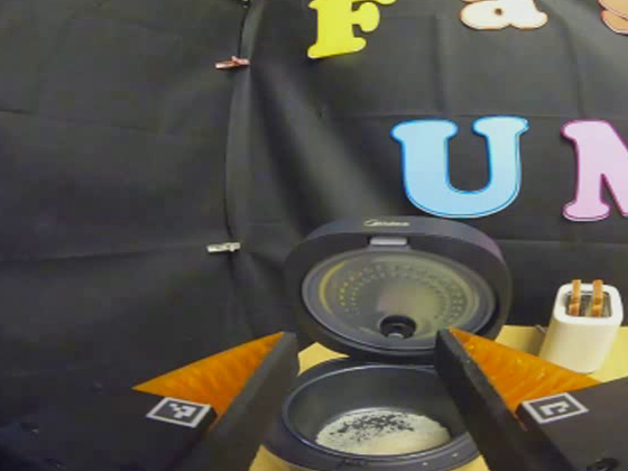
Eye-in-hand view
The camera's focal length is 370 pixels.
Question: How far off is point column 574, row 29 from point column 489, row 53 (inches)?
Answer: 10.1 in

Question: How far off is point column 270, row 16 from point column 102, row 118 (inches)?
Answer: 26.8 in

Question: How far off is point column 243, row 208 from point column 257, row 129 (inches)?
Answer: 11.3 in

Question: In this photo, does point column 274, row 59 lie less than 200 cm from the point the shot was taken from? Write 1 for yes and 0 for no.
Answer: 1

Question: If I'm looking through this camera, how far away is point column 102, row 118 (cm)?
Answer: 77.6 cm

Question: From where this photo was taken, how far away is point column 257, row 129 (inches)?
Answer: 42.5 in

